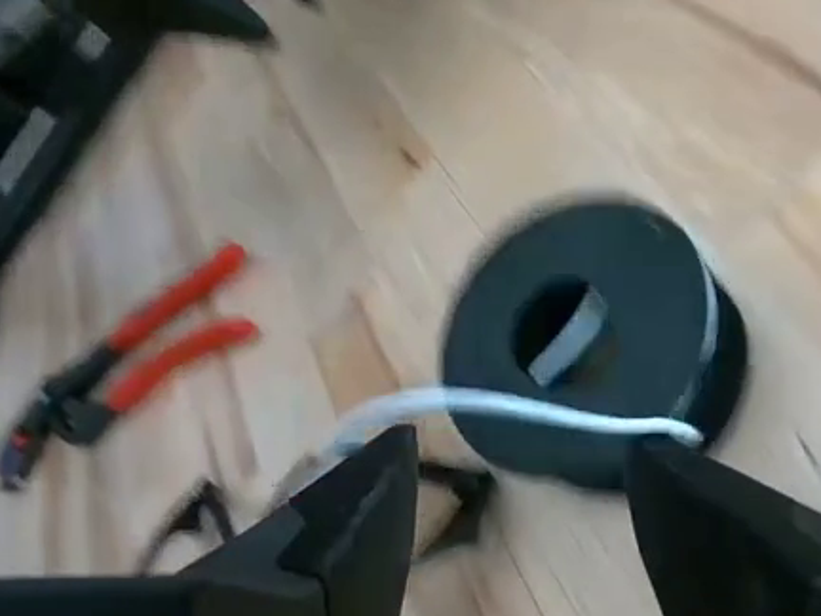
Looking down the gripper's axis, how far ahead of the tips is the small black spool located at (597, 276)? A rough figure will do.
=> 4 cm forward.
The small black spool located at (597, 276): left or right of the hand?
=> Hmm, right.
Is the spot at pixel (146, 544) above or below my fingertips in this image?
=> In the image, the spot at pixel (146, 544) is below the fingertips.
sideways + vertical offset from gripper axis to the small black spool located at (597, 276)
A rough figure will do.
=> It's 2 cm right and 2 cm up.
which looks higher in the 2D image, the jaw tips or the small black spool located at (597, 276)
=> In the 2D image, the small black spool located at (597, 276) appears higher than the jaw tips.
